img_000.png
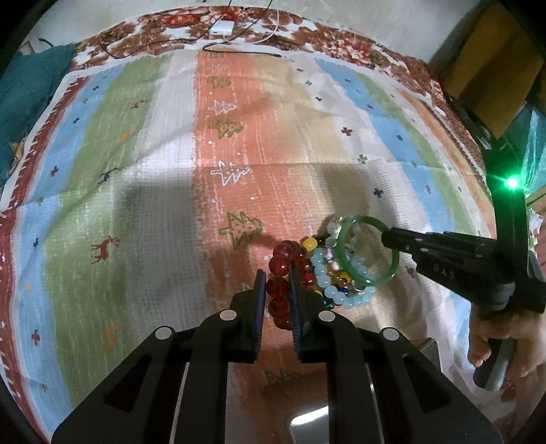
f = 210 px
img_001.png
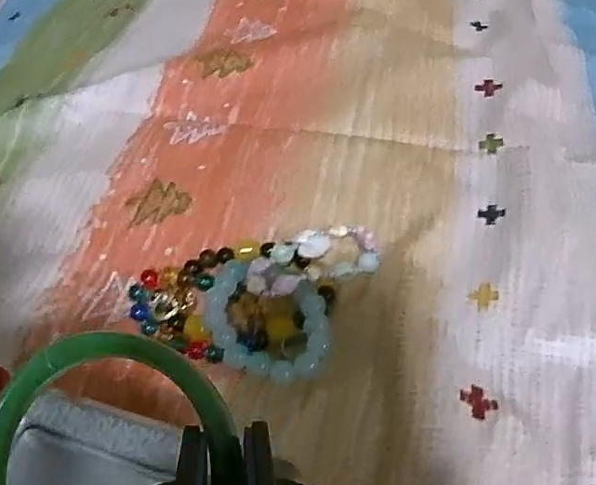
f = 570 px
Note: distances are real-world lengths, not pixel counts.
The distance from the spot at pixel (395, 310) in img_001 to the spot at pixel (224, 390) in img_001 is 91mm.
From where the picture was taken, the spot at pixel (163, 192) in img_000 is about 191mm away.
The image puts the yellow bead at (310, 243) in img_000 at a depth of 204mm.
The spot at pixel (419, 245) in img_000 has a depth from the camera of 148mm.
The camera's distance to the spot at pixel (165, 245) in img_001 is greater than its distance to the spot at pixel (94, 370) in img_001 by 52mm.
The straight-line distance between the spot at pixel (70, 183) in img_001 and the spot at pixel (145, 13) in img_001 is 222mm.
